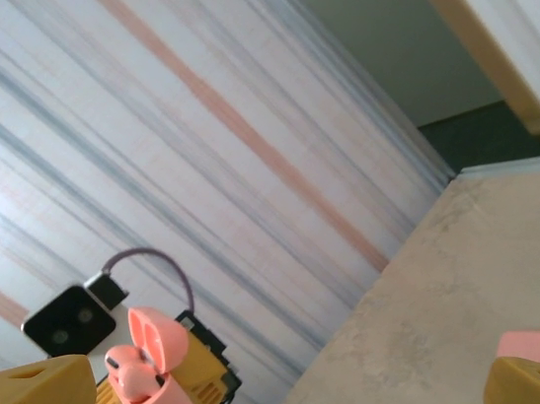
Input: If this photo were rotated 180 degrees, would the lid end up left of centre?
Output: No.
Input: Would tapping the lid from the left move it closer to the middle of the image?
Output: Yes.
